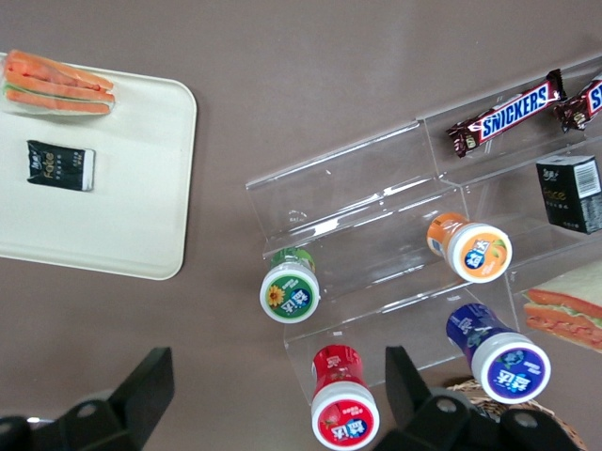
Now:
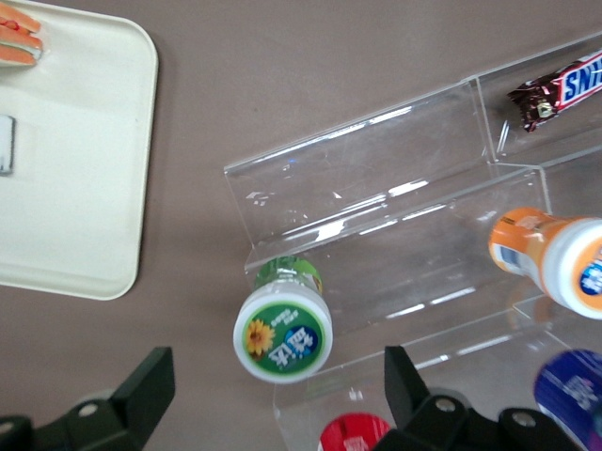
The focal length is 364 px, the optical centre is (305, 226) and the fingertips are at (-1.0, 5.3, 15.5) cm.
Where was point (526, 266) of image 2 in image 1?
[442, 251]
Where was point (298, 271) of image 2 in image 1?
[299, 256]
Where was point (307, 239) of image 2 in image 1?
[305, 235]
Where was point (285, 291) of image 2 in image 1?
[290, 268]
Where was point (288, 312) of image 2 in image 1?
[292, 280]
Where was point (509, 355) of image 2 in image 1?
[434, 307]
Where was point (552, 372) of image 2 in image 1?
[455, 316]
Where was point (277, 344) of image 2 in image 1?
[286, 300]
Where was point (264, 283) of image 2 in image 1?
[277, 264]
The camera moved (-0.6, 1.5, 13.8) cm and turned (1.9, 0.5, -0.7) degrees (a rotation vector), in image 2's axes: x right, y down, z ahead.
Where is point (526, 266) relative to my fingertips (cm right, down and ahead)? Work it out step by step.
In image 1: (442, 251)
Lens distortion: small
Corrected for the turn = (442, 251) rotated by (-1.9, -0.5, 0.7) degrees = (438, 265)
Shift in x = 438 - 526 = -88 px
Pixels from centre = 438 - 305 = 133 px
Depth = (focal length × move right - pixels from centre × move ahead) / shift = (364 × (-0.6) - 133 × 13.8) / (-88) = (-218.4 - 1835.4) / (-88) = -2053.8 / (-88) = 23.3 cm
Right of the camera ≈ 14.3 cm
Down from the camera ≈ 2.6 cm
Offset = (right, down, depth) - fingertips = (14.3, 2.6, 23.3) - (-1.0, 5.3, 15.5) = (15.3, -2.7, 7.8) cm
Would the fingertips close on that exact spot? no
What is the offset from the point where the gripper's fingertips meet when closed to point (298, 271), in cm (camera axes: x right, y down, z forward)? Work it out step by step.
In image 1: (299, 256)
Lens distortion: small
Corrected for the turn = (299, 256) rotated by (-1.9, -0.5, 0.7) degrees = (295, 268)
Shift in x = 295 - 298 = -3 px, too small to triangulate
Estimated depth ≈ 24.8 cm
Right of the camera = (x - centre x) × depth / focal length = (298 - 305) × 24.8 / 364 = -0.5 cm
Down from the camera = (y - centre y) × depth / focal length = (271 - 226) × 24.8 / 364 = 3.1 cm
Offset = (right, down, depth) - fingertips = (-0.5, 3.1, 24.8) - (-1.0, 5.3, 15.5) = (0.5, -2.2, 9.3) cm
Would the fingertips close on that exact spot? no
